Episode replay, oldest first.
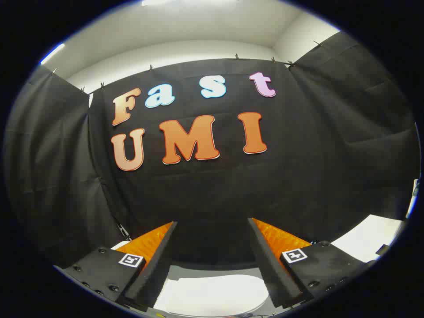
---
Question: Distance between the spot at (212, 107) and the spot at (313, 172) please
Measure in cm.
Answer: 97.0

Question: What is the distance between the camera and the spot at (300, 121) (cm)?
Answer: 100.5

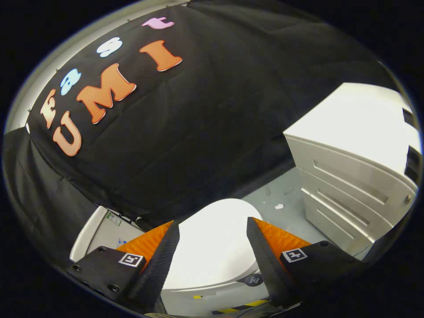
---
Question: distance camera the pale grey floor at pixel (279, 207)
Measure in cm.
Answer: 79.4

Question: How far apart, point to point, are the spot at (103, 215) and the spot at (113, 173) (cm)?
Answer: 54.1

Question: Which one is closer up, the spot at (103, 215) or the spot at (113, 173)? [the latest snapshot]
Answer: spot at (103, 215)

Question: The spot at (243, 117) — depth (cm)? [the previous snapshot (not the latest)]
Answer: 101.2

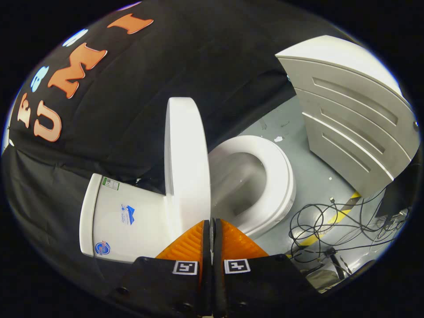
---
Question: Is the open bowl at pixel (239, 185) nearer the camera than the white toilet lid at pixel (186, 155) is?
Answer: No.

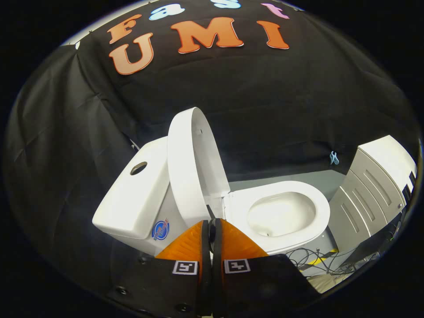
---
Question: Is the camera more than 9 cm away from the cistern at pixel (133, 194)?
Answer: Yes.

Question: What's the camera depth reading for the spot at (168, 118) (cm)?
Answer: 88.7

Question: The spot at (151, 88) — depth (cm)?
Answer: 74.1

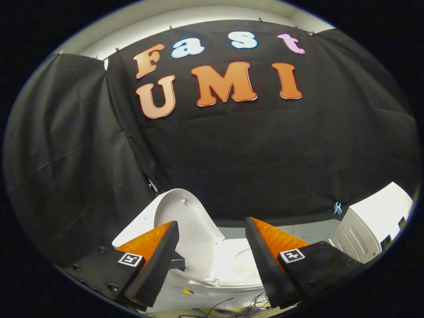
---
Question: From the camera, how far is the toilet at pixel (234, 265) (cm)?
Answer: 47.0

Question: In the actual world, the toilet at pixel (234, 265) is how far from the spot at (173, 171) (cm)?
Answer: 86.9

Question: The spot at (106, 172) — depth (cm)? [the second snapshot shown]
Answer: 84.1

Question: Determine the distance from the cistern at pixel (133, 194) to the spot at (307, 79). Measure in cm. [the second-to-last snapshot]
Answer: 114.6

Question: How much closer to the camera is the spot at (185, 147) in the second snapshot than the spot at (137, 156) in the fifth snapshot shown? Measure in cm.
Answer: 14.5

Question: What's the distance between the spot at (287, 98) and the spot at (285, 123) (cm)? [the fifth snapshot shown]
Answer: 21.0

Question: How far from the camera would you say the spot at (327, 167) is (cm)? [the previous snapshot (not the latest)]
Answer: 108.2

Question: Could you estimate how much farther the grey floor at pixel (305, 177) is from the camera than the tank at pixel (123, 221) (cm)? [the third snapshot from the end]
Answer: 25.3

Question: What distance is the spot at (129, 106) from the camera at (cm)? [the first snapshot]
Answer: 101.3

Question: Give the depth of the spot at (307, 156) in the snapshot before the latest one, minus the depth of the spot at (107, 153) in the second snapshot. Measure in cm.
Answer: 27.1

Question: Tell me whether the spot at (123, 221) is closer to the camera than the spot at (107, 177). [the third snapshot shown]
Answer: Yes.

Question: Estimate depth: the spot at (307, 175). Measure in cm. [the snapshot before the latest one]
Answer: 107.0

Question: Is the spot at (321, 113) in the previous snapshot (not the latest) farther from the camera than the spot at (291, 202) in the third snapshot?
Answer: Yes.

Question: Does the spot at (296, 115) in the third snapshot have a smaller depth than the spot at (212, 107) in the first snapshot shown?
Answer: Yes.

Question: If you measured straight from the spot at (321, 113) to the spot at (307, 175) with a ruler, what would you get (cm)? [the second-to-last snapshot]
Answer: 62.9

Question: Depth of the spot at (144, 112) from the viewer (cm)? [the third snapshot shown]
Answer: 76.1

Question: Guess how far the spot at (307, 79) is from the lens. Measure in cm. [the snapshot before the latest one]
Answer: 66.7

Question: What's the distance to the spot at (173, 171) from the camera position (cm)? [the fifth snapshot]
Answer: 111.2

